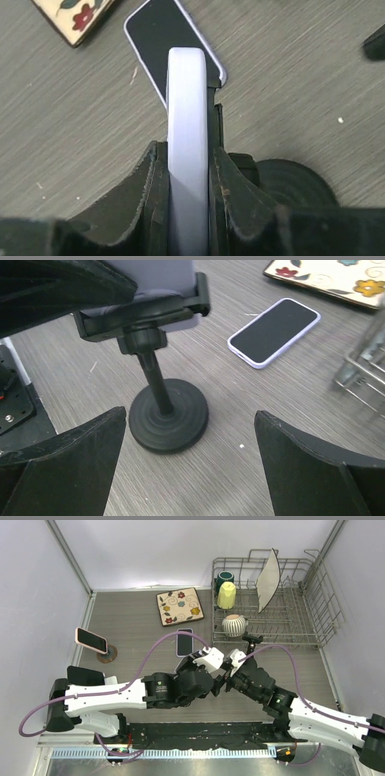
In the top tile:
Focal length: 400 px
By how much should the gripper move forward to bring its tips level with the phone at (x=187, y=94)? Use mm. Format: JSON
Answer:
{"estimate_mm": 6}
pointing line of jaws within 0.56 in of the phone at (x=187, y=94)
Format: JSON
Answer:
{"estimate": false}
